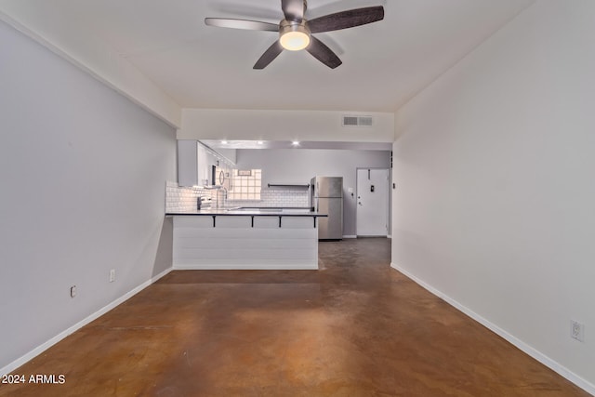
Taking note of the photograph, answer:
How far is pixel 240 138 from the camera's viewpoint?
4.07m

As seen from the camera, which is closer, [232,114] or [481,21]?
[481,21]

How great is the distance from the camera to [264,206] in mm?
6938

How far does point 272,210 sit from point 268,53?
4.49 metres

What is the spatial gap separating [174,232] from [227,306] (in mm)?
1875

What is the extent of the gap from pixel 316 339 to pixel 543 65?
103 inches

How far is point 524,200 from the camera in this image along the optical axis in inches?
75.6

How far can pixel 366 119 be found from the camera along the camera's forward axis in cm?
416

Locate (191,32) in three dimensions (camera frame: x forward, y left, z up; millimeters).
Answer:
(2219, 915, 1444)

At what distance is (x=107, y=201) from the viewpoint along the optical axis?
248 cm

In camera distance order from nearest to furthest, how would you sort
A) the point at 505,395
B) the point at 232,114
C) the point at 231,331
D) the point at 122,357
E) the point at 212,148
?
the point at 505,395
the point at 122,357
the point at 231,331
the point at 232,114
the point at 212,148

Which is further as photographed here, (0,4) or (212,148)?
(212,148)

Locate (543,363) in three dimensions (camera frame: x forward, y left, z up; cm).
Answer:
(176, -170, -114)

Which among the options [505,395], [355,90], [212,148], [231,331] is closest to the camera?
[505,395]

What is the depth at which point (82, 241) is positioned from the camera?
220cm

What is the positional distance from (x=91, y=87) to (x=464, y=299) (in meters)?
4.06

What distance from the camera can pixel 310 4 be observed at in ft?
6.17

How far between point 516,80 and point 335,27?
150 cm

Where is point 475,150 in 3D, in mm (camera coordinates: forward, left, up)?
(2432, -1693, 460)

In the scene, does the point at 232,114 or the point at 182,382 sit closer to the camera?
the point at 182,382

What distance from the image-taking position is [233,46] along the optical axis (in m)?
2.42

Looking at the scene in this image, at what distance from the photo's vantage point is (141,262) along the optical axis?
3156mm

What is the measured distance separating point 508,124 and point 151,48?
3.26m
